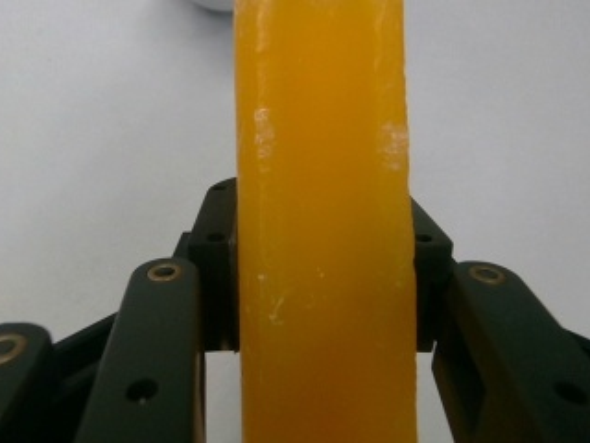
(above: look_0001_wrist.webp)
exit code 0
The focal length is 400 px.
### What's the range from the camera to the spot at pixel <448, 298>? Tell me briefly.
Depth: 79 mm.

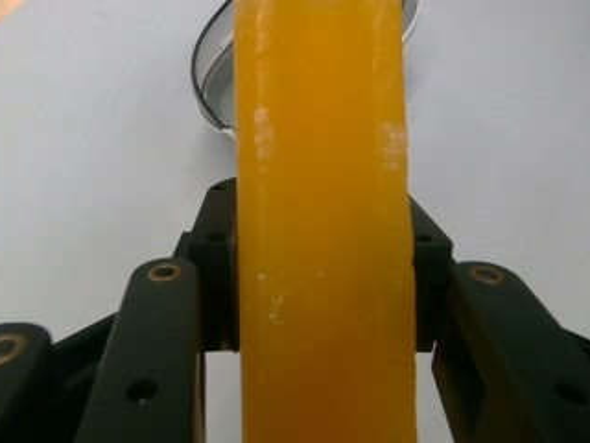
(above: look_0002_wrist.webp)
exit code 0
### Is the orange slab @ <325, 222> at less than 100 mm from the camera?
Yes

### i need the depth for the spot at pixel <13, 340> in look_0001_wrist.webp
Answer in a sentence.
The spot at pixel <13, 340> in look_0001_wrist.webp sits about 59 mm away.

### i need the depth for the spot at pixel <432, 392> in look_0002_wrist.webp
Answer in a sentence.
I'd estimate 204 mm.

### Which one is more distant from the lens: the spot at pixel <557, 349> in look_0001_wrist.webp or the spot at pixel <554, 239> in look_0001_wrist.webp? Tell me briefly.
The spot at pixel <554, 239> in look_0001_wrist.webp, by depth.

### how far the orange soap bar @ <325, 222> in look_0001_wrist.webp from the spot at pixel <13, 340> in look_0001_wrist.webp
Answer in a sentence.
The distance is about 55 mm.

